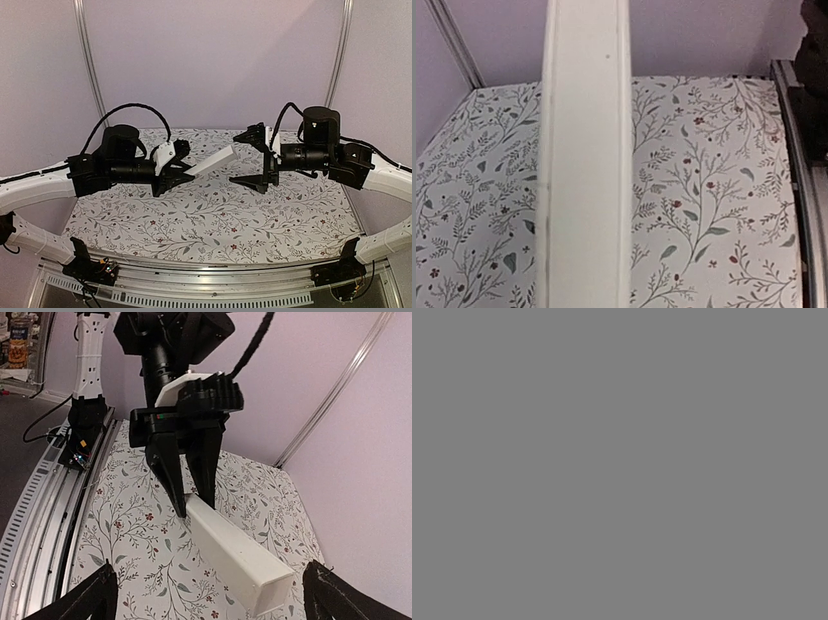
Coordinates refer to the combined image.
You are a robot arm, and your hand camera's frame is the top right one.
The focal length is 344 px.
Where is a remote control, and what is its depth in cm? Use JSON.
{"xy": [583, 199], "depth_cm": 8.4}
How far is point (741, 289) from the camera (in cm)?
33.9
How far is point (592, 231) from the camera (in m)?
0.083
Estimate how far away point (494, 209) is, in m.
0.519
